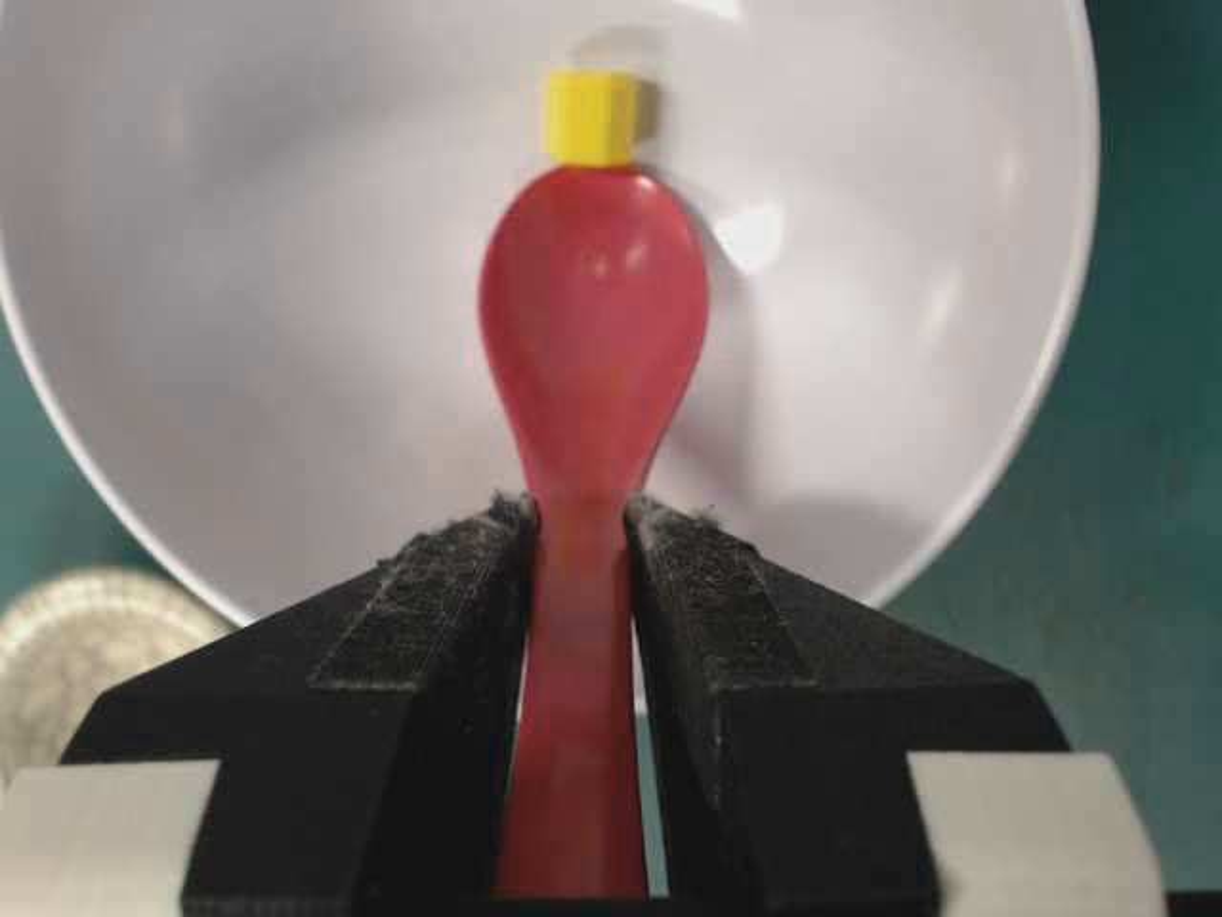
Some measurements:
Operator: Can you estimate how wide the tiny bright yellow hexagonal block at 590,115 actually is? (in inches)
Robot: 0.6 inches
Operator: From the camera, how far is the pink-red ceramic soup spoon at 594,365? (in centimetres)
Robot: 18.5 centimetres
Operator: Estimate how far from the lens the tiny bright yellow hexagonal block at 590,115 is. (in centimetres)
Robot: 21.1 centimetres
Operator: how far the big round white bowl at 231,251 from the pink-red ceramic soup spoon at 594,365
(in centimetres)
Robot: 6.9 centimetres
